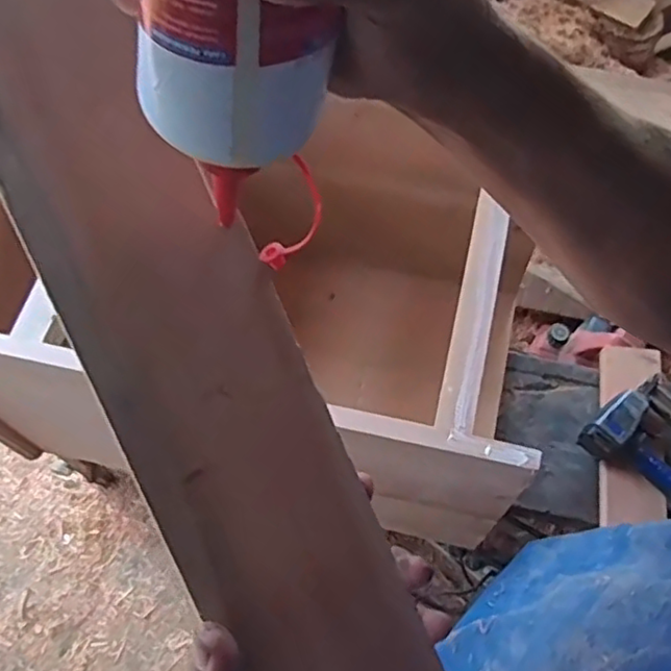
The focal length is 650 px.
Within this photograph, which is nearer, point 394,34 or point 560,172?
point 394,34

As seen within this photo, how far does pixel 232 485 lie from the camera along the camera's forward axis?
29.0cm

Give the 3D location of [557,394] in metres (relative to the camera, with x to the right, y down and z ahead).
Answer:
(0.366, 0.101, 1.049)

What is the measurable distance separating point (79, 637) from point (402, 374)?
0.929 m

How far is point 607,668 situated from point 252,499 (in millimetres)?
194

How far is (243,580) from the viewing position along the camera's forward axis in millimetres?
278

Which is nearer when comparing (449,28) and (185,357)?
(449,28)

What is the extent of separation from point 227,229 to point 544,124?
0.471 ft

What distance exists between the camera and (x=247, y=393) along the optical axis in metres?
0.300

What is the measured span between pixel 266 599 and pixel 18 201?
197mm

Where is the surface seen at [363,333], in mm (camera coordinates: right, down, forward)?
(48, 3, 1083)

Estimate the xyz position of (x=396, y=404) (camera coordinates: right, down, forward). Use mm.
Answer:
(99, 116, 1036)

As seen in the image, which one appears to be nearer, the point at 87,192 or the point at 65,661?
the point at 87,192

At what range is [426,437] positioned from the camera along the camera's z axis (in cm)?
58.8

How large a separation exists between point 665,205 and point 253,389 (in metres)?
0.205

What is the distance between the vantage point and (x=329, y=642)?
0.289 m

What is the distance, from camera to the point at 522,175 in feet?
0.934

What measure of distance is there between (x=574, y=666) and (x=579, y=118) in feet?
0.890

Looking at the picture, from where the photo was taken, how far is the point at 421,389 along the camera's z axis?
1.058 metres

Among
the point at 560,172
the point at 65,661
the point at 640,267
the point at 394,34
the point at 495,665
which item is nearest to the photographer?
the point at 394,34

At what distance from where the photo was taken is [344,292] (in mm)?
1105

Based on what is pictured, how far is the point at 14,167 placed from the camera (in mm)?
285

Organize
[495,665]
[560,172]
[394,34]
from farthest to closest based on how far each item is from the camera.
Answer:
[495,665] → [560,172] → [394,34]
